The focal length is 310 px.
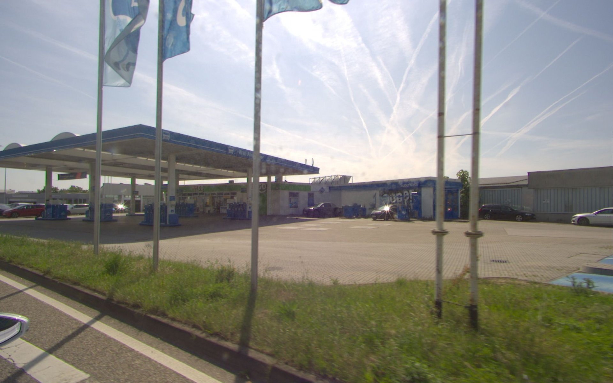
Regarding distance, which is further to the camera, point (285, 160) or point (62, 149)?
point (285, 160)

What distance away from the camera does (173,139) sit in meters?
18.6

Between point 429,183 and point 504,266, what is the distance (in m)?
21.1

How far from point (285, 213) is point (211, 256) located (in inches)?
1090

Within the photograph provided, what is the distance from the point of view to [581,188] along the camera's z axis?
26938mm

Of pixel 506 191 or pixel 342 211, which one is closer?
pixel 506 191

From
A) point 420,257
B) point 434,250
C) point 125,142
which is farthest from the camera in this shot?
point 125,142

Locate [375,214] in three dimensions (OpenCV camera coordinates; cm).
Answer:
(631, 150, 2893)

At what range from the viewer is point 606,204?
84.1 ft

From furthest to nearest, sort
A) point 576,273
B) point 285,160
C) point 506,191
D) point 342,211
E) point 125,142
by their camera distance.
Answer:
point 342,211 > point 506,191 > point 285,160 > point 125,142 > point 576,273

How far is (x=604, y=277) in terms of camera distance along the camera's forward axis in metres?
7.40

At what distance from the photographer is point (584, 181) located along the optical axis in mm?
26646

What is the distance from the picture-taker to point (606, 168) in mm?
25536

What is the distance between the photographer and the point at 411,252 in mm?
11688

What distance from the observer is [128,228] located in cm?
2045

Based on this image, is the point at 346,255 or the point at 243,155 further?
the point at 243,155

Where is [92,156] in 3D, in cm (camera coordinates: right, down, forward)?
(-1700, -309, 2484)

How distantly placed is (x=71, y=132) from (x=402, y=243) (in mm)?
22283

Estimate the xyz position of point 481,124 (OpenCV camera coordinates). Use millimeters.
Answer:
(1851, -740, 3313)

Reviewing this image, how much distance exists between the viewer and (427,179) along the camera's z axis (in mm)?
29676

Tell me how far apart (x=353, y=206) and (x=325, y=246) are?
21.7 m

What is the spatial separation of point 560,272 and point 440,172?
7245mm

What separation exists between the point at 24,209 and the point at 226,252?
135 feet
